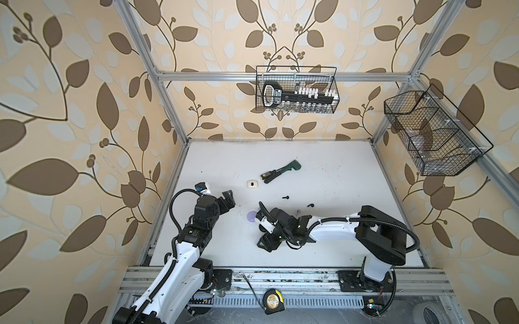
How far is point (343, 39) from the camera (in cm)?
82.8
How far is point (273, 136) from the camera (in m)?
1.246
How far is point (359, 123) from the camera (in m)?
1.170
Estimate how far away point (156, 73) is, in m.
0.918
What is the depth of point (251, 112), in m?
1.109
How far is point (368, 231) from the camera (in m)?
0.462
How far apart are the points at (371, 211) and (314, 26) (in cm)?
72.6
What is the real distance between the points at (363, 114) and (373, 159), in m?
0.264
